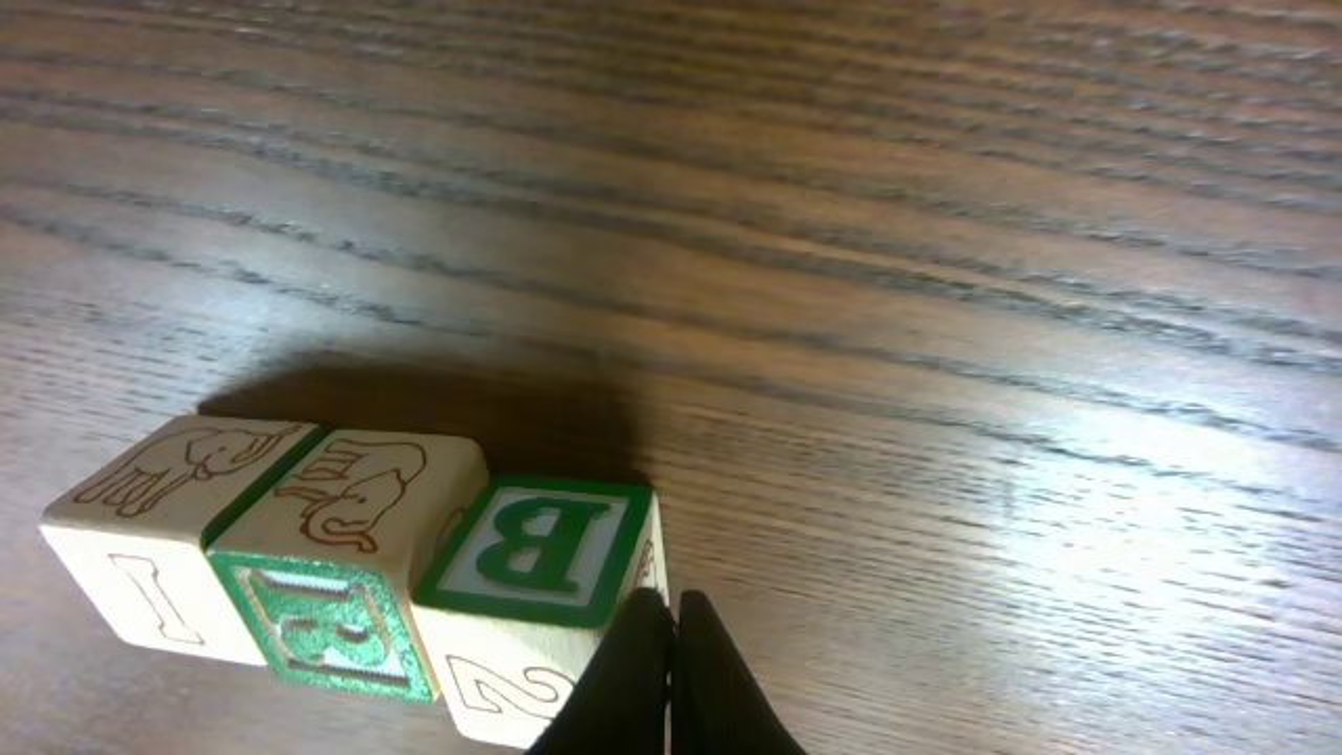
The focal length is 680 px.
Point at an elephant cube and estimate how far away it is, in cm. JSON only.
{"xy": [319, 558], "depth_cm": 9.3}
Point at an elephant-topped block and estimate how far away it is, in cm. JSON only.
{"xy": [133, 525], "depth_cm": 10.0}
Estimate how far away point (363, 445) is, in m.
0.116
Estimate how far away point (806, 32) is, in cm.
7.5
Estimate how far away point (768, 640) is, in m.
0.125
